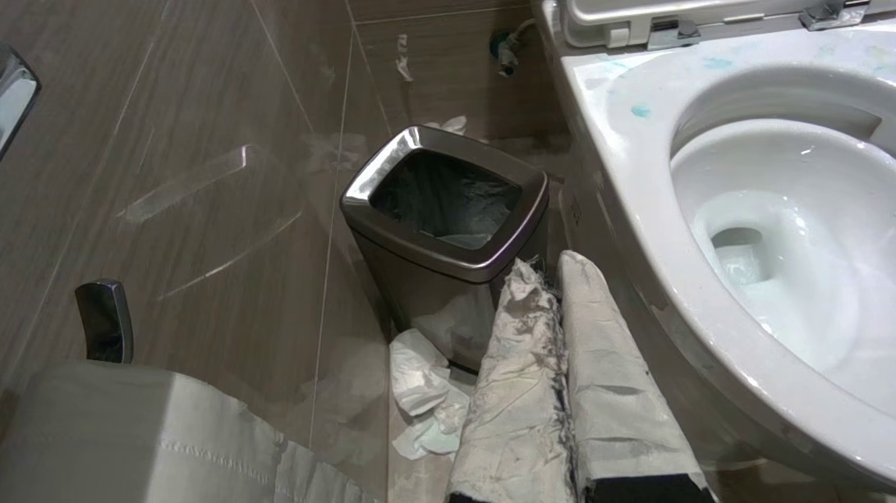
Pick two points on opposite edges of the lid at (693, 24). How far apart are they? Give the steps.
Real size ≈ 30.2 cm
Edge pixels: (562, 24), (853, 24)
Size in pixels = 853 − 562 = 291 px
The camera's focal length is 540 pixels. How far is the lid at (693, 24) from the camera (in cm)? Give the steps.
Depth = focal length × real size / size in pixels = 540 × 30.2 / 291 = 56.0 cm
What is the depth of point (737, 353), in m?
0.39
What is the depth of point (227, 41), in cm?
45.6
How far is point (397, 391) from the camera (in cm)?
83.2
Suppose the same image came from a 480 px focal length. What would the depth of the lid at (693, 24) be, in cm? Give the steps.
Depth = focal length × real size / size in pixels = 480 × 30.2 / 291 = 49.8 cm
